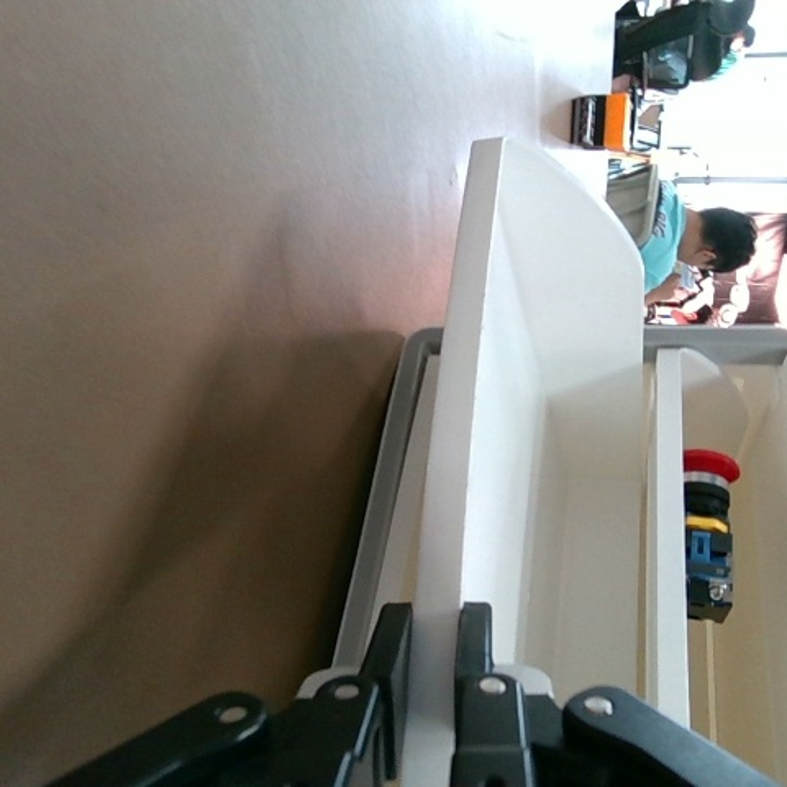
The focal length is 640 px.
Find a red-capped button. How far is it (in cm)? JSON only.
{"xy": [710, 533], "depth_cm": 29.6}
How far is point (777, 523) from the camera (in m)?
0.309
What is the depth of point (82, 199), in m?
0.161
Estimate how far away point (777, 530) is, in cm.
30.7
